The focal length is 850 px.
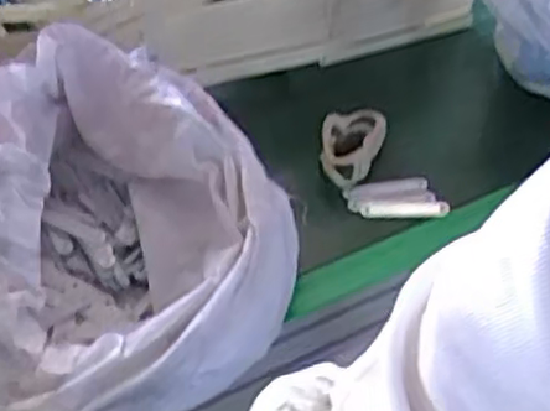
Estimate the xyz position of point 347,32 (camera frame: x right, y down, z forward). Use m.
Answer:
(0.094, -0.223, 1.095)

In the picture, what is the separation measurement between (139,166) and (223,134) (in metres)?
0.11

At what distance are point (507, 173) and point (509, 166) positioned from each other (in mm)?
11

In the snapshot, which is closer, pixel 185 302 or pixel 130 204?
pixel 185 302

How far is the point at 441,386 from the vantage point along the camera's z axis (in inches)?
10.53

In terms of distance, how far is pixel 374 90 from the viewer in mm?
1173

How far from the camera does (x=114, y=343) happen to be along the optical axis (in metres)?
0.64

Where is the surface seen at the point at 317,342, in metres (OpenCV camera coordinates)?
(0.040, 0.128, 0.812)

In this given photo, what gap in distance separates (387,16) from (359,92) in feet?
0.37

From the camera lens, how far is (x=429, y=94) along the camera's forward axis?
47.50 inches

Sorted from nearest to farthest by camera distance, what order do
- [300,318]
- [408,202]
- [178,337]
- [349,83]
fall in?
[178,337], [300,318], [408,202], [349,83]

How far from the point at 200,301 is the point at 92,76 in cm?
30.0

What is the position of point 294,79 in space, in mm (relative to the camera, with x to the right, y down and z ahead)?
(25, -165, 1113)

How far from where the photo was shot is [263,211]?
2.504 feet

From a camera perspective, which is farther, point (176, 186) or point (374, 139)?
point (374, 139)

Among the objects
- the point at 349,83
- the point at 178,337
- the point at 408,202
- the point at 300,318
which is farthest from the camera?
the point at 349,83

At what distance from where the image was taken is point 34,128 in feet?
2.77

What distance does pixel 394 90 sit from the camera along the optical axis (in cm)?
118.0

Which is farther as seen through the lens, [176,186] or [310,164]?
[310,164]

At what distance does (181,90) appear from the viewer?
0.82 meters

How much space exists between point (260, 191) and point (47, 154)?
242 mm

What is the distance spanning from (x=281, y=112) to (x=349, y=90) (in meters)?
0.10

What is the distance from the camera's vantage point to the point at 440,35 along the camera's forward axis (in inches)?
45.82
